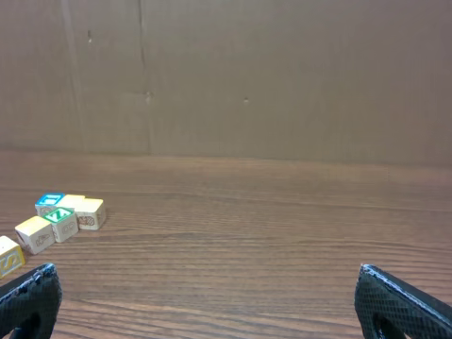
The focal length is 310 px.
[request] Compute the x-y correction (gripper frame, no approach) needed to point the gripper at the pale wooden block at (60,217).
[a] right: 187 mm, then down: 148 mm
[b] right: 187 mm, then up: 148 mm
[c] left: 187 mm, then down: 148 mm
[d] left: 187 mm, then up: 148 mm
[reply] c
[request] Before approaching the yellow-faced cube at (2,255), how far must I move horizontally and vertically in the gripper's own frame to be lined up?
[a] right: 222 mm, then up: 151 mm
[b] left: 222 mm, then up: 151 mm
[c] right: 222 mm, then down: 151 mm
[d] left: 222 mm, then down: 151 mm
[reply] d
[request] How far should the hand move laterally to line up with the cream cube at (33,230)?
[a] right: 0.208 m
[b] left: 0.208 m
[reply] b
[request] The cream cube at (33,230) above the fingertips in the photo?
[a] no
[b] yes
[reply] b
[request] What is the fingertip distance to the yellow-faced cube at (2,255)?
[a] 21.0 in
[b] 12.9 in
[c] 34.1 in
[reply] b
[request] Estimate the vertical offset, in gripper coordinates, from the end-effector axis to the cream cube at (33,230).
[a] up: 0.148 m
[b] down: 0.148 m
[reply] b
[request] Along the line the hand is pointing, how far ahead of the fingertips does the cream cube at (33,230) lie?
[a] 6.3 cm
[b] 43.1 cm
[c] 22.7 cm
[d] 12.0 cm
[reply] c
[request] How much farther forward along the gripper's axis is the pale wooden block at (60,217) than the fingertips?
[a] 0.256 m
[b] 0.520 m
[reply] a
